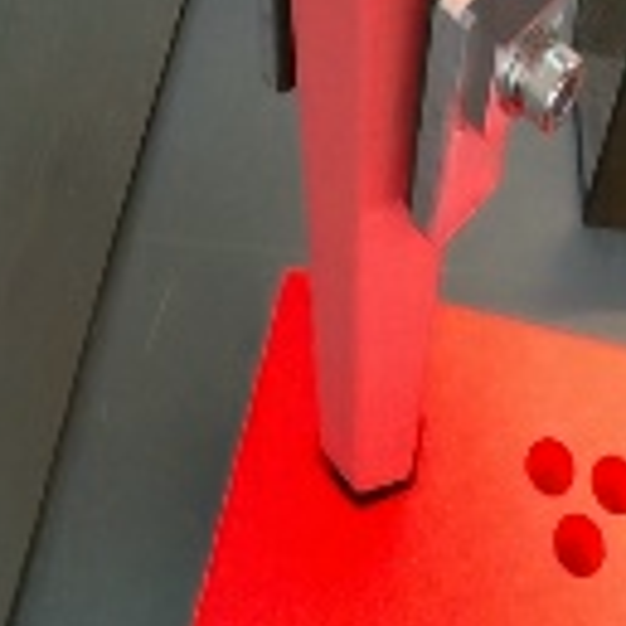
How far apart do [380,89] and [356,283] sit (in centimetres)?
4.2

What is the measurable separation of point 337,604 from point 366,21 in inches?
5.79

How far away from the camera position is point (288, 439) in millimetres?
248

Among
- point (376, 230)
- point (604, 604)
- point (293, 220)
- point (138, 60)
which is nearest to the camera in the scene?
point (376, 230)

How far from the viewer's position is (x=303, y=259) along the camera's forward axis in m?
0.338

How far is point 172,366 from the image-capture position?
31.9cm

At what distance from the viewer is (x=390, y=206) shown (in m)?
0.150

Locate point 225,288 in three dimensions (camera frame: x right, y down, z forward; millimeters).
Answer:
(-38, -8, 333)

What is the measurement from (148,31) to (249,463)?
0.669ft

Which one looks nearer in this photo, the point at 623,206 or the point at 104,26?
the point at 623,206

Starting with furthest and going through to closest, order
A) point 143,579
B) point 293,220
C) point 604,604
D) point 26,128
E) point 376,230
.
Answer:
1. point 293,220
2. point 26,128
3. point 143,579
4. point 604,604
5. point 376,230

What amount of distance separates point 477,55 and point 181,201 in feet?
0.848

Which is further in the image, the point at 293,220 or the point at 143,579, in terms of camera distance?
the point at 293,220

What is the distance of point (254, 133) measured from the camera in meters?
0.370

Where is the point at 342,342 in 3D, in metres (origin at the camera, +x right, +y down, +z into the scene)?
(0.007, 0.005, 0.181)

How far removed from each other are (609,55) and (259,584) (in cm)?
26.8

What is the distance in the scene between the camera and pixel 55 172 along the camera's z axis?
12.67 inches

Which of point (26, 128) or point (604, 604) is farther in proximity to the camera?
point (26, 128)

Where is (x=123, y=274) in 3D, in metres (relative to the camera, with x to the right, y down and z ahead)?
(-0.084, -0.013, 0.339)

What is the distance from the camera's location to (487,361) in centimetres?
25.6

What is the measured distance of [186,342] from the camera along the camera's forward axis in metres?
0.323

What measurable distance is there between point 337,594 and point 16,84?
208 mm

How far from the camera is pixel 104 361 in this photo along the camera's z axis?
0.321 m
